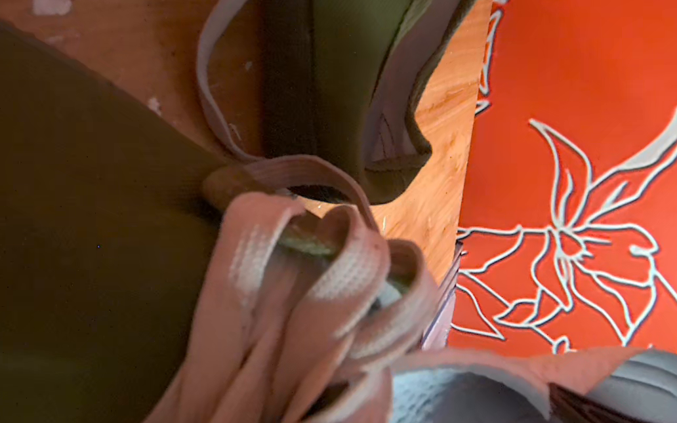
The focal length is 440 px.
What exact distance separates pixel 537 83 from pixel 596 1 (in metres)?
0.11

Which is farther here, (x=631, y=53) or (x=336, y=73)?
(x=631, y=53)

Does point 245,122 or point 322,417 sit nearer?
point 322,417

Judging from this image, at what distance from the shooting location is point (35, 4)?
0.347 ft

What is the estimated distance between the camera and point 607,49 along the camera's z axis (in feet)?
1.88

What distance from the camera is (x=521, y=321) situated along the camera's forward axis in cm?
74.7

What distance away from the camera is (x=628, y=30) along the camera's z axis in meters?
0.56

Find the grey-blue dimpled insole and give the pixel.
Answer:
(447, 411)

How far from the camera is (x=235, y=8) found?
0.14 meters

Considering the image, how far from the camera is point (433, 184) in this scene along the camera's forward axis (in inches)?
19.45

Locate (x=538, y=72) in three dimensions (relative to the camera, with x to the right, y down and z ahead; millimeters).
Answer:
(273, -182, 619)

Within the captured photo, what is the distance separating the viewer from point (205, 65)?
14.9cm

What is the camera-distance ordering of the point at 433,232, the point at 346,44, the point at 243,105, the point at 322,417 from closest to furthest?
the point at 322,417
the point at 346,44
the point at 243,105
the point at 433,232

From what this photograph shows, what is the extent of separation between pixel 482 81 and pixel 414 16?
1.820 feet

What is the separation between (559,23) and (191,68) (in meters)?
0.58

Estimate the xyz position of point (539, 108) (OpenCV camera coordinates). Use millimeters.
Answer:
(280, -138, 633)

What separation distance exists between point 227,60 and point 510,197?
606 millimetres

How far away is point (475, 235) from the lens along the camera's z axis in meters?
0.74
